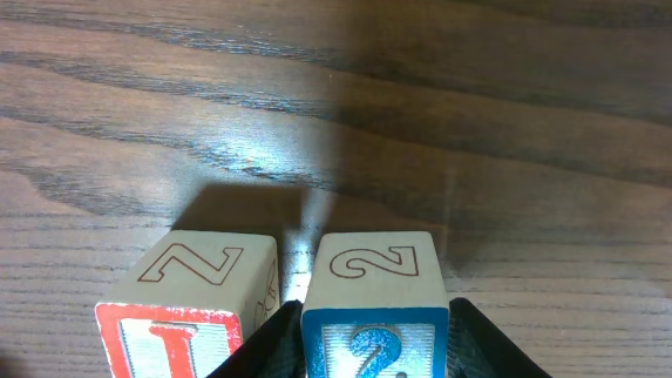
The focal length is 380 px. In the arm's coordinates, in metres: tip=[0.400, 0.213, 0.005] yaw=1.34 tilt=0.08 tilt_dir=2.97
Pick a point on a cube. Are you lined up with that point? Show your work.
Cube: at (377, 301)
Where the gripper would land: (371, 329)
Error right in the image: about 0.001 m
Error up in the image: about 0.017 m
Image right, in the arm's axes = (cos(yaw), sin(yaw)) = (cos(1.34), sin(1.34)) = (0.229, 0.973)
Image up, in the arm's axes = (-sin(yaw), cos(yaw)) = (-0.973, 0.229)
Move = error right * image right + error up * image up = 0.001 * (0.229, 0.973) + 0.017 * (-0.973, 0.229) = (-0.016, 0.005) m
Goal = tip + move = (0.400, 0.213) + (-0.016, 0.005) = (0.384, 0.218) m
Length of the move = sqrt((-0.016)^2 + 0.005^2) = 0.017 m
Lined up (within 0.02 m)? 0.017 < 0.02, so yes
